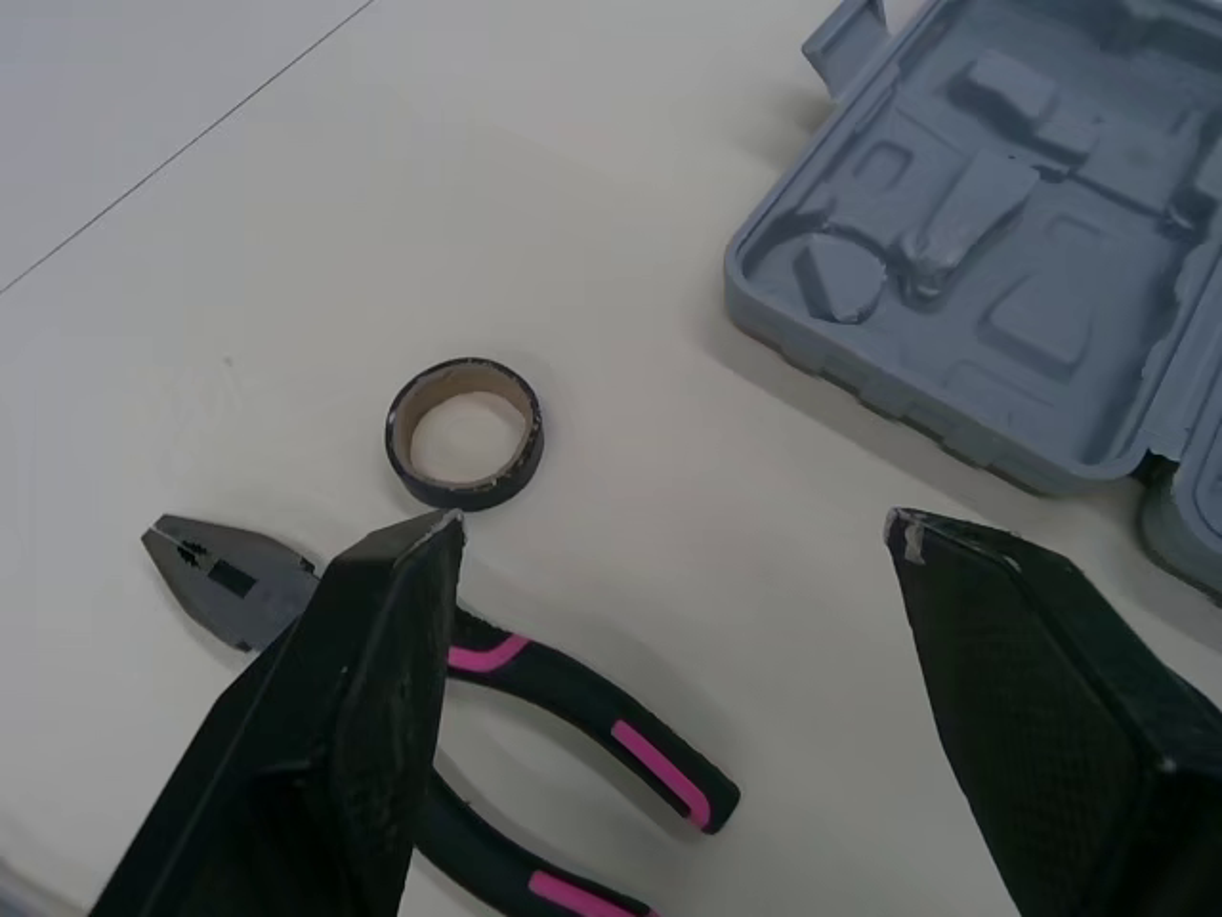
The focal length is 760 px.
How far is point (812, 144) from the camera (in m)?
0.226
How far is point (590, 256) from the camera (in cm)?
23.6
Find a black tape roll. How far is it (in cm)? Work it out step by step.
Position in the image: (472, 373)
Edge pixels: (386, 434), (543, 434)
Apparent size = 543 - 386 = 157 px
True size ≈ 4.2 cm
Depth = focal length * true size / apparent size = 760 * 4.2 / 157 = 20.3 cm
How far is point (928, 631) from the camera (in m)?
0.091
